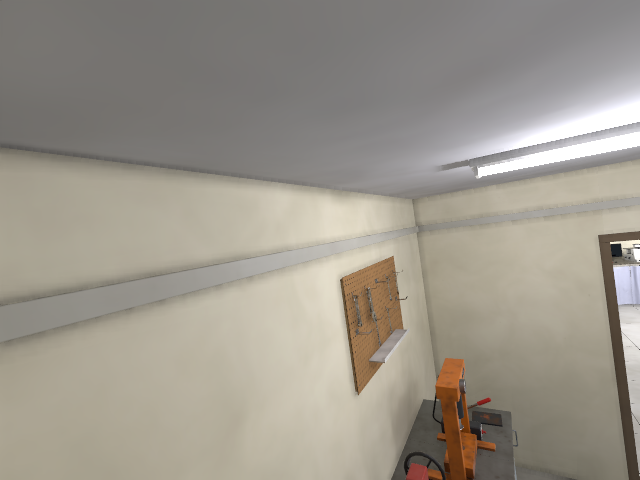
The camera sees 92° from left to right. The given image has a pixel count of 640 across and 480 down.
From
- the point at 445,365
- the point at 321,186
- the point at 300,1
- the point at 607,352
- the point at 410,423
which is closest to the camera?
the point at 300,1

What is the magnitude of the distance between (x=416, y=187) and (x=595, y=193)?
1.561 metres

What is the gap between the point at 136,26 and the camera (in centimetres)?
31.7

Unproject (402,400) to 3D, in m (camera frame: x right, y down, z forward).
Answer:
(0.600, 1.166, 2.253)

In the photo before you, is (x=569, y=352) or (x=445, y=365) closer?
(x=445, y=365)

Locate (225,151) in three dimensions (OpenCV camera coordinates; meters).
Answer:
(-0.233, -0.218, 0.764)

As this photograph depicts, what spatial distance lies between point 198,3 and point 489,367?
137.34 inches

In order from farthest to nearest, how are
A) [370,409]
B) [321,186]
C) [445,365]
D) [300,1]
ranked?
1. [445,365]
2. [370,409]
3. [321,186]
4. [300,1]

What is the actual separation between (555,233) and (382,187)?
1787 mm

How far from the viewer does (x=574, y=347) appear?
103.14 inches

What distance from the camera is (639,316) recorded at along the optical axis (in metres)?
5.991

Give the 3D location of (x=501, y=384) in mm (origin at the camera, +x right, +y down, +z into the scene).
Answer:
(1709, 1360, 2919)

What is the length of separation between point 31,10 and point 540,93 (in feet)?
2.749

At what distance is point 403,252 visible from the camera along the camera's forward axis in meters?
2.704

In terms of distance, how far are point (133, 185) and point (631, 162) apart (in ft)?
10.735

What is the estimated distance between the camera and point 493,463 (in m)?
1.915

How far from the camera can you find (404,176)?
5.159 feet

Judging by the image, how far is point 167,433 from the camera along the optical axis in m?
0.761

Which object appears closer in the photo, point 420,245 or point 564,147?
point 564,147

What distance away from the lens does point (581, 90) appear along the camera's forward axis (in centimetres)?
68.4

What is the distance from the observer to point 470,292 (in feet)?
9.801

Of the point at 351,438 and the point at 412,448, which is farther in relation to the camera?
the point at 412,448

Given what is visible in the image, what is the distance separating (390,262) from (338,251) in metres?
0.842
